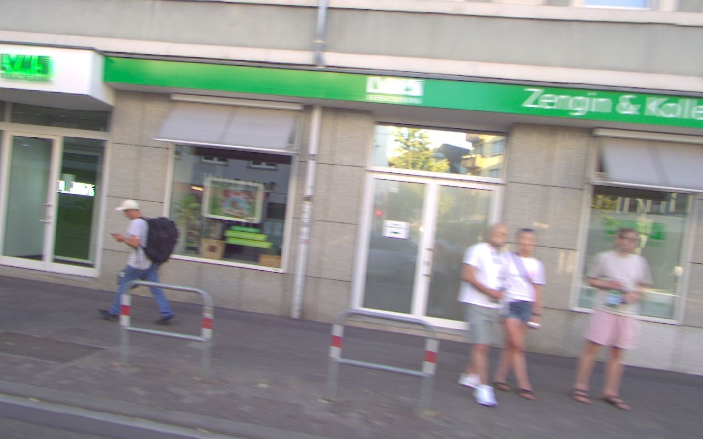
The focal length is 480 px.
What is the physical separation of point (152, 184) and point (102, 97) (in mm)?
1532

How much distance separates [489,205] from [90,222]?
795 centimetres

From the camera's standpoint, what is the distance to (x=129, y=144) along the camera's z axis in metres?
7.98

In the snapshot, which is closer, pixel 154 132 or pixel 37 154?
pixel 154 132

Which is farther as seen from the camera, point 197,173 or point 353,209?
point 197,173

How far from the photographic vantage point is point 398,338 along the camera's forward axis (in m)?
7.09

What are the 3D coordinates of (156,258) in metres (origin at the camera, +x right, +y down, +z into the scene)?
(-2.54, 0.48, 6.13)

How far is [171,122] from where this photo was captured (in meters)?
7.50

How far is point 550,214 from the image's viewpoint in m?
7.34

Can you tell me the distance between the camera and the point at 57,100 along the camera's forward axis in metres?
8.03

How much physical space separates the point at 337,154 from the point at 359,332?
8.72ft

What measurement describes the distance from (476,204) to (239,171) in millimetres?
10005

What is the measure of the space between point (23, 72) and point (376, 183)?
5.78 m

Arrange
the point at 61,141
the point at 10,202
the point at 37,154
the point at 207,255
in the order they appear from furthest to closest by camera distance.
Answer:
1. the point at 37,154
2. the point at 10,202
3. the point at 61,141
4. the point at 207,255

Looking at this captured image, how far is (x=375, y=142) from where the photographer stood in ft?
26.1

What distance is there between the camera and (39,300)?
6676mm

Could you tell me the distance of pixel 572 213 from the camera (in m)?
7.33

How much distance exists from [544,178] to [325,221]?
3293 millimetres

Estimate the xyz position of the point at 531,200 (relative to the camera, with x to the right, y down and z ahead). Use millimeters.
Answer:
(2645, -257, 7374)

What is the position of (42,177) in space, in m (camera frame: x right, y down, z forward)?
(-6.54, -0.87, 9.96)

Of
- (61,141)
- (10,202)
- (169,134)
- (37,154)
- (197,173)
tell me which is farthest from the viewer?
(197,173)

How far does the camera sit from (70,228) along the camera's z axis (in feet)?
32.7
